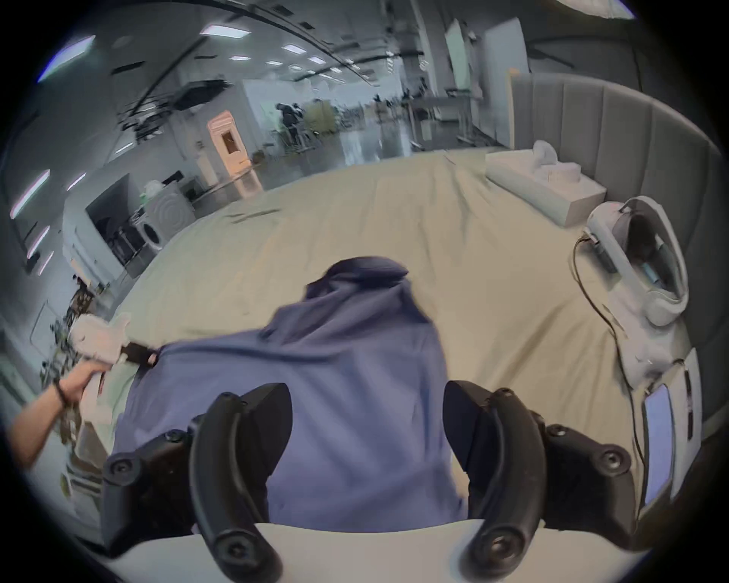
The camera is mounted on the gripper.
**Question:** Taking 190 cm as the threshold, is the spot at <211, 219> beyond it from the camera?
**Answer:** no

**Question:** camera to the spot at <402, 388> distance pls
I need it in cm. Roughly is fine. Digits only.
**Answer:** 20

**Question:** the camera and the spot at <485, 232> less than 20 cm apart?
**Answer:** no

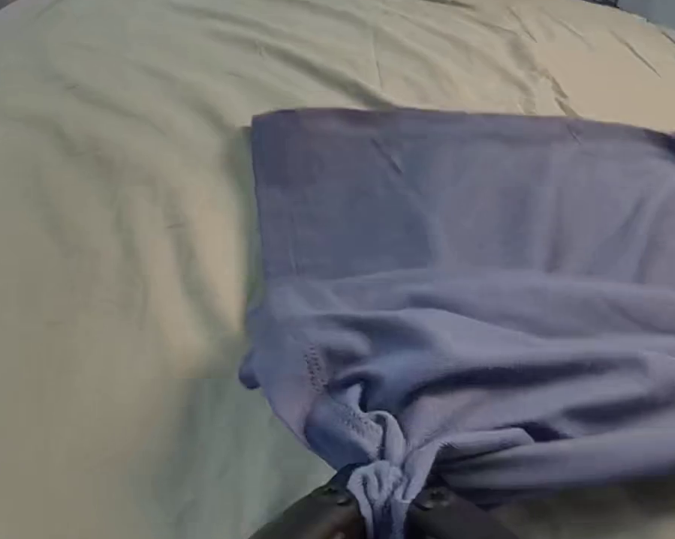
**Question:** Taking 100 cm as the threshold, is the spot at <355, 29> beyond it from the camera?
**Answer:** no

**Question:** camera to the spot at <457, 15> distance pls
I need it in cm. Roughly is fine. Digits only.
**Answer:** 51

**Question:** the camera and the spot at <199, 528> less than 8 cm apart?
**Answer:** no

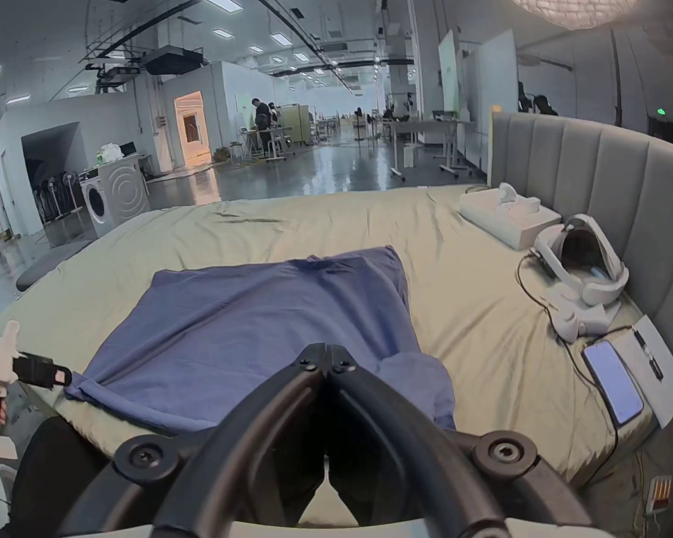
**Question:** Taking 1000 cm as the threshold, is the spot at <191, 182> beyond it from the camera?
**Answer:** no

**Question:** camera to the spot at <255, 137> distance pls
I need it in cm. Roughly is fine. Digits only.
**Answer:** 590

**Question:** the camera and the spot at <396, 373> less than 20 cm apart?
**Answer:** no

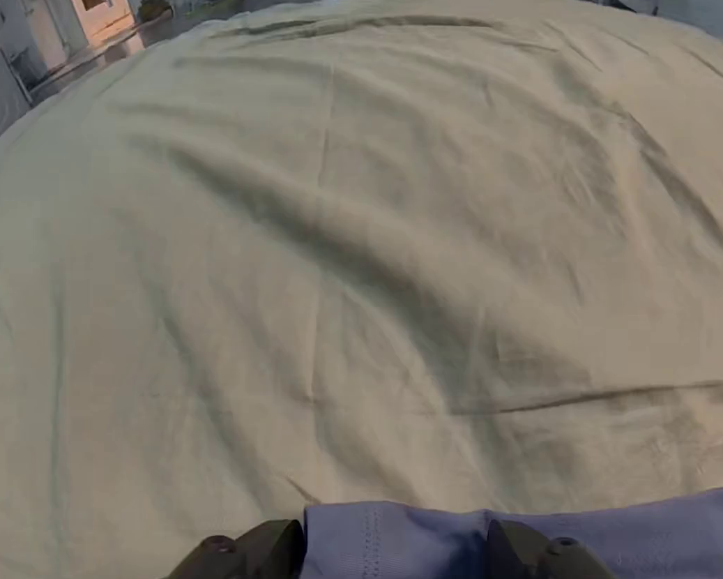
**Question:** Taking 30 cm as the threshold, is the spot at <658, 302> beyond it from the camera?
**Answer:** no

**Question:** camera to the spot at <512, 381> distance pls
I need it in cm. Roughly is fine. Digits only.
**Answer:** 11

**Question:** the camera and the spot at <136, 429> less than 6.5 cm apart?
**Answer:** no

